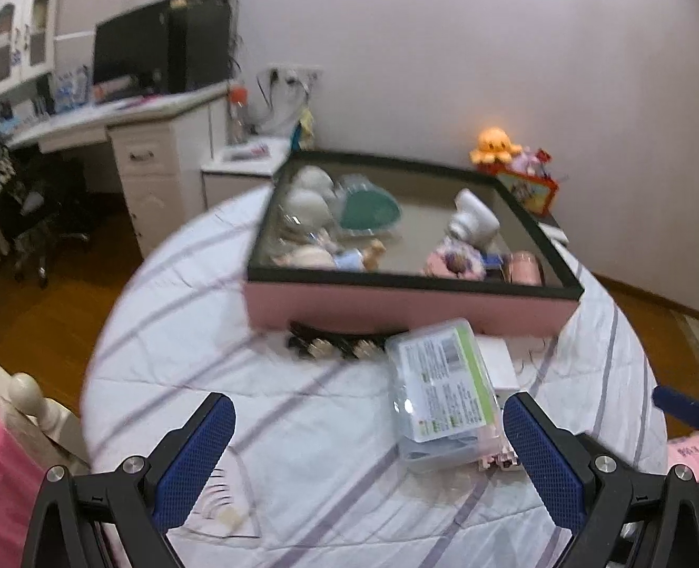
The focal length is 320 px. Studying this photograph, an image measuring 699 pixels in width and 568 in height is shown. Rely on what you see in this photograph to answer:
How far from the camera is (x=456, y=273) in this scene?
0.901ft

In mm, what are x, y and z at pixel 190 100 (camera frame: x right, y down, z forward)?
(-541, -624, 877)

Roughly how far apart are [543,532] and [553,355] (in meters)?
0.159

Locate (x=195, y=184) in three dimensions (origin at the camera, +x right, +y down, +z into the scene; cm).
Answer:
(-57.8, -37.5, 107.8)

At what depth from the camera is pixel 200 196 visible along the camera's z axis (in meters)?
1.145

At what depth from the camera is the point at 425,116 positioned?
3.977 ft

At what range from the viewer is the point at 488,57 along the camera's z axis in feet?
3.250

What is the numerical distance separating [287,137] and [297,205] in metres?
1.208

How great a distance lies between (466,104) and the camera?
114.7 centimetres

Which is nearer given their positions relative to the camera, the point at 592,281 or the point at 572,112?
the point at 592,281

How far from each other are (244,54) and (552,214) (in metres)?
1.640

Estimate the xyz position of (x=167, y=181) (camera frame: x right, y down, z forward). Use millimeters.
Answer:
(-639, -364, 968)

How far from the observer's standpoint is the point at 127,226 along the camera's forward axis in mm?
1484

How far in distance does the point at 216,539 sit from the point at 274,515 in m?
0.037

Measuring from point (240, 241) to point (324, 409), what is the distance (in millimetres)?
196

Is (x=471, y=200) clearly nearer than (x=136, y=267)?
Yes

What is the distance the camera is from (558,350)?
24.7 cm

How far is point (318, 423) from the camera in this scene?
18.6 cm

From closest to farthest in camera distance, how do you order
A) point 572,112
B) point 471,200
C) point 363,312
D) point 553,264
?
point 363,312
point 553,264
point 471,200
point 572,112

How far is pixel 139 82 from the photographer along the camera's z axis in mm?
1075

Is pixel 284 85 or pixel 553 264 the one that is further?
pixel 284 85

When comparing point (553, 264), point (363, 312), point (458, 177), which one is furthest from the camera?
point (458, 177)

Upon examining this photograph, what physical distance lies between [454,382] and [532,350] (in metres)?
0.125
